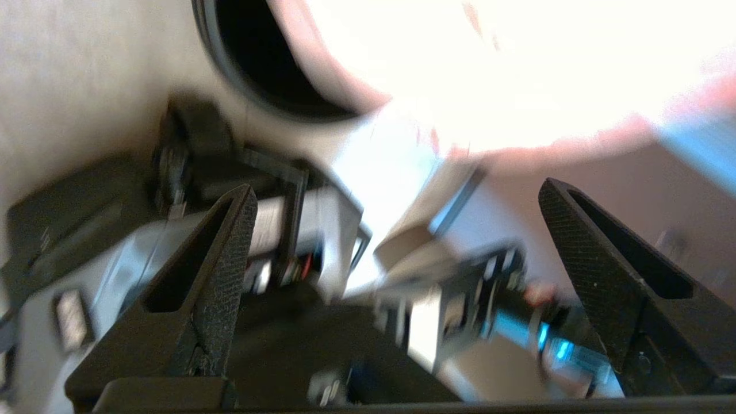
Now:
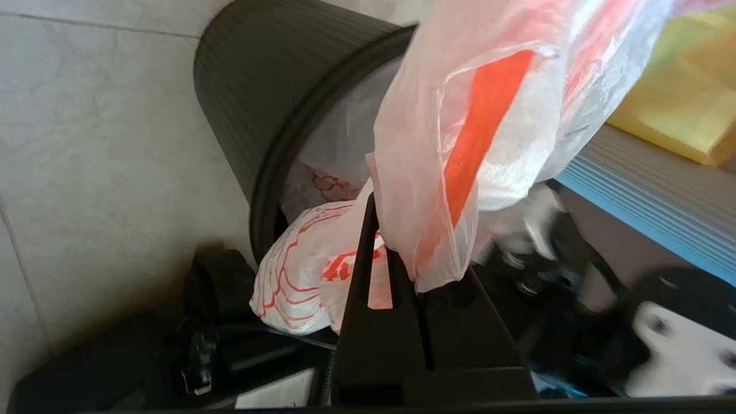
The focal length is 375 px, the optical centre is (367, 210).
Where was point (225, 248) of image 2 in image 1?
[198, 98]
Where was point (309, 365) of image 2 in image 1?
[279, 193]
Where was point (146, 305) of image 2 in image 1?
[125, 151]
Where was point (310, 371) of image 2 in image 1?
[281, 199]
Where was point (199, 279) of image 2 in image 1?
[173, 121]
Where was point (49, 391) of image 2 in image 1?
[38, 210]
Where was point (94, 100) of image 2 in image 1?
out of view
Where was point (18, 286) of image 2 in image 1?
out of view
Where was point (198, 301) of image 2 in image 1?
[173, 140]
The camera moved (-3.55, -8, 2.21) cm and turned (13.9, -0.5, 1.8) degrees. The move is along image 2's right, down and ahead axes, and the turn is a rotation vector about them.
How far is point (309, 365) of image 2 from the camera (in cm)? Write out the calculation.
Match in image 1: (279, 193)
Lens distortion: small
Corrected for the turn = (279, 193) rotated by (-13.9, 0.5, -1.8) degrees = (282, 288)
Shift in y = 288 - 365 = -77 px
Pixels from centre = 288 - 210 = 78 px
Depth = (focal length * move down - pixels from centre * move ahead) / shift = (375 * (-8) - 78 * 2.21) / (-77) = (-3000 - 172.38) / (-77) = -3172.38 / (-77) = 41.2 cm
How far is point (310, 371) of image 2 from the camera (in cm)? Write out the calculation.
Match in image 1: (281, 199)
Lens distortion: small
Corrected for the turn = (281, 199) rotated by (-13.9, 0.5, -1.8) degrees = (284, 294)
Shift in y = 294 - 371 = -77 px
Pixels from centre = 294 - 210 = 84 px
Depth = (focal length * move down - pixels from centre * move ahead) / shift = (375 * (-8) - 84 * 2.21) / (-77) = (-3000 - 185.64) / (-77) = -3185.64 / (-77) = 41.4 cm
